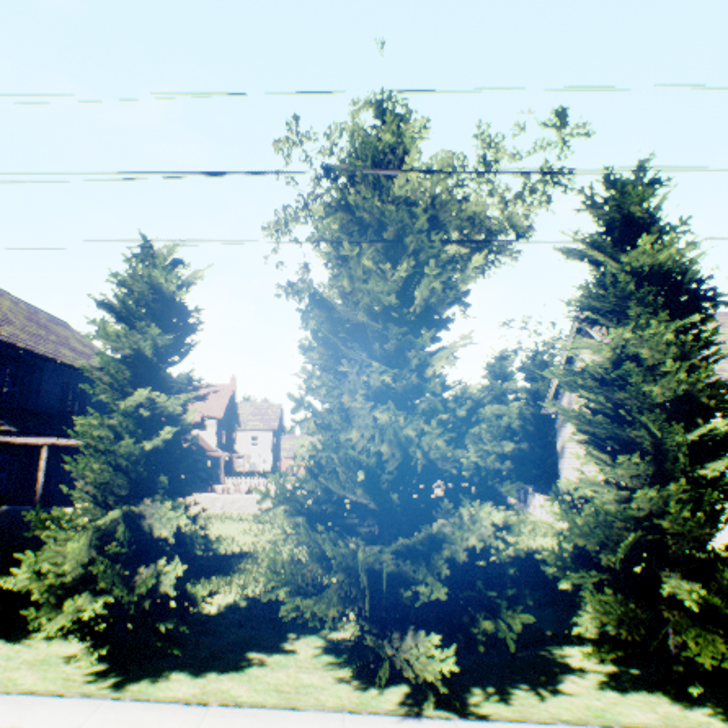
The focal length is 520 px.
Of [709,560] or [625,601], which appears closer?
[625,601]

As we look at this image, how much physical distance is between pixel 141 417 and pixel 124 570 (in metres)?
2.92

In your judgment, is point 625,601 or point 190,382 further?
point 190,382

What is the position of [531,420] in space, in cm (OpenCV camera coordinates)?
(1297, 439, 4309)

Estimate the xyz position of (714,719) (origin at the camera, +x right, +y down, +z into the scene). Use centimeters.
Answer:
(589, 604, 979)

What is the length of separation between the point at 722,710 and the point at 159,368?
12.4m

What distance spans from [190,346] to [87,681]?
6.66m

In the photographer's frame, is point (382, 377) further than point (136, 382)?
No

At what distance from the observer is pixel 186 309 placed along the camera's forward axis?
1140cm

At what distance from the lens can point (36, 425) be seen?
2062 cm

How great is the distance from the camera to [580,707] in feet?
32.3

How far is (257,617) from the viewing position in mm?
13444

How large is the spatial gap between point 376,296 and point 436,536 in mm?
4552

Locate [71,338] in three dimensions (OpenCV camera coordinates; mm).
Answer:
(-17617, -1518, 29630)

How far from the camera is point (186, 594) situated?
10382 mm

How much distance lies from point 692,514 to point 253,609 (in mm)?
10328

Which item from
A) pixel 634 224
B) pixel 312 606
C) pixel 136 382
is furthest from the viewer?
pixel 634 224

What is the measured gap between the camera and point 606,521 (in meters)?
10.7

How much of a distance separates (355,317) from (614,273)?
5.67 metres

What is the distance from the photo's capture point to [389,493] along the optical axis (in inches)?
412

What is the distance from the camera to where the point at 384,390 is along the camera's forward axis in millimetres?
10268

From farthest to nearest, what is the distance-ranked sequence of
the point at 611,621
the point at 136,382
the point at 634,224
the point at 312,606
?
1. the point at 634,224
2. the point at 136,382
3. the point at 611,621
4. the point at 312,606

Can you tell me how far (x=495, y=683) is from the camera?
10687 millimetres
